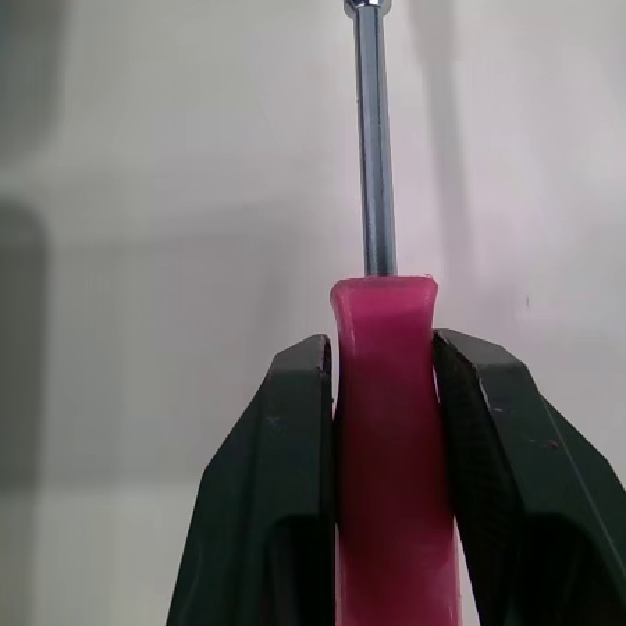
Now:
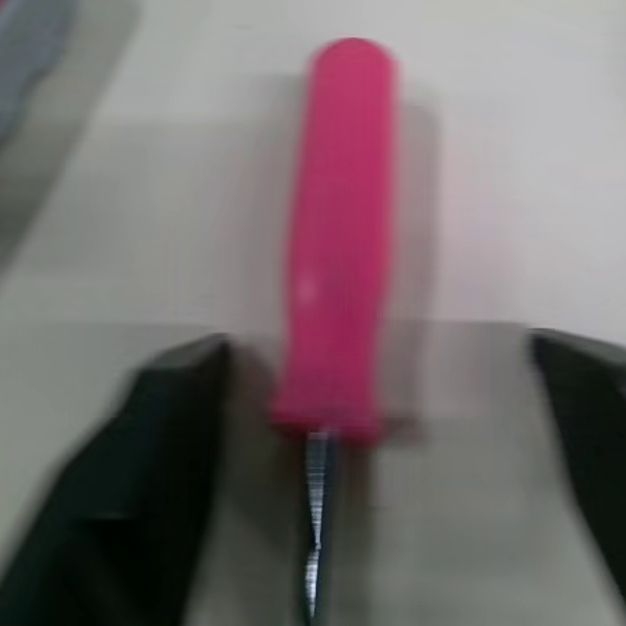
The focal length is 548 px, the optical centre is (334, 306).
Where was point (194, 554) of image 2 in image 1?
on the gripper
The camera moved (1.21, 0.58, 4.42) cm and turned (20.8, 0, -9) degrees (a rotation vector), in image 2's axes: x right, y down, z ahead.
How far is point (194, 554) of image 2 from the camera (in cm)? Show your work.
In image 1: it moves with the camera, so can't triangulate
Estimated depth ≈ 7.4 cm
